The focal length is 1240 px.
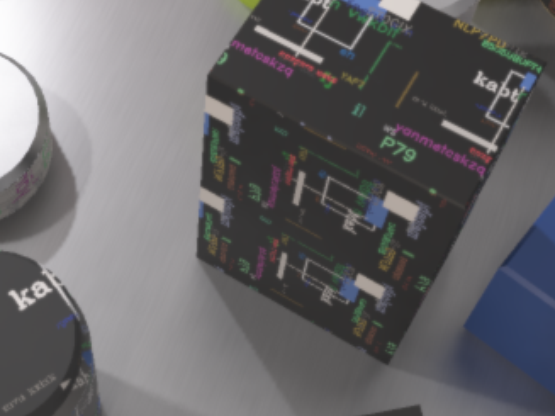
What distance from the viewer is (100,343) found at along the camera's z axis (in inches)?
21.80

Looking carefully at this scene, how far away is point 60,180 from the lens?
58.7 cm

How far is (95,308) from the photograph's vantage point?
56.1 centimetres

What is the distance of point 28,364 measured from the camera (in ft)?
1.414

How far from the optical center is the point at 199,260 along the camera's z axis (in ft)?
1.888

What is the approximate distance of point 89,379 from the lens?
453 millimetres

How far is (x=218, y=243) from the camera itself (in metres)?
0.548

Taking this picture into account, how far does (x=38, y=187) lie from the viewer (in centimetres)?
57.8
